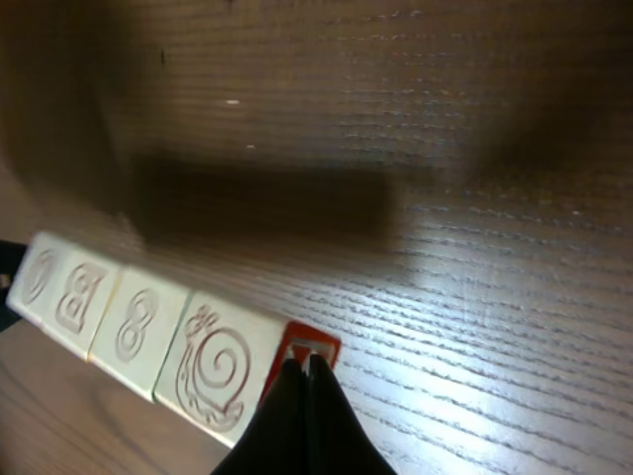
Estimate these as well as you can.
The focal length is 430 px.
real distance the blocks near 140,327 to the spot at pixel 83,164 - 11.6 centimeters
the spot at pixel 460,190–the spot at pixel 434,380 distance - 6.6 centimeters
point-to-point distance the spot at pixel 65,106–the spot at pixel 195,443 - 17.7 centimeters
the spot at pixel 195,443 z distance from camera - 21.1 centimeters
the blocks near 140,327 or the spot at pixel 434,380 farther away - The spot at pixel 434,380
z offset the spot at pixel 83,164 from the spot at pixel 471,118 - 7.4 centimeters
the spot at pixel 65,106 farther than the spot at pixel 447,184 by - 6.4 centimeters
